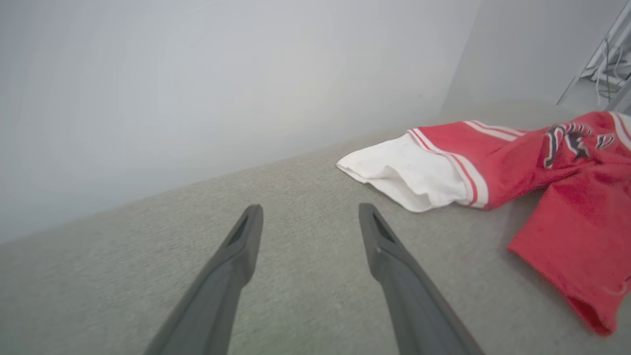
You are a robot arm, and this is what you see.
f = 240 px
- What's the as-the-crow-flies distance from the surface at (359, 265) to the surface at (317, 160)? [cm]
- About 14.8 cm
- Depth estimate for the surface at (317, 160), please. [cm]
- About 31.2 cm
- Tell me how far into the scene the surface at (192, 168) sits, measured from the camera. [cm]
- About 40.6 cm
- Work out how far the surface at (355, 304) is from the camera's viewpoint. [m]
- About 0.175 m
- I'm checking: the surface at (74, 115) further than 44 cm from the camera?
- No
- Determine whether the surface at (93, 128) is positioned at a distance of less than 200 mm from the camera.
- No
